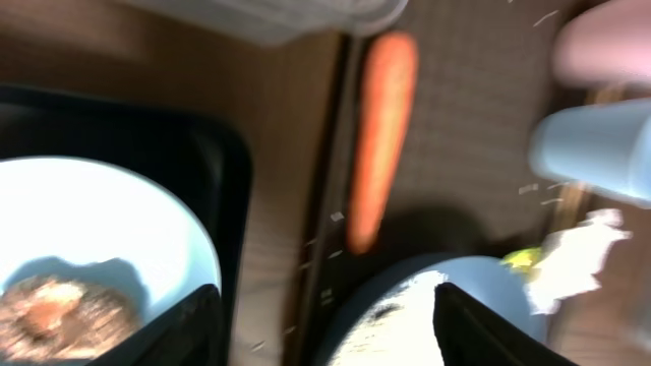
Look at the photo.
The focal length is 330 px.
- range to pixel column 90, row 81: 160mm.
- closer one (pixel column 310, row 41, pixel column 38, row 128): Pixel column 38, row 128.
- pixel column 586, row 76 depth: 269mm.
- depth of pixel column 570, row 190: 319mm.
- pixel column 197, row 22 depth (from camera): 173mm.
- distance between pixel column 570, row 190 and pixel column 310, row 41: 290mm.
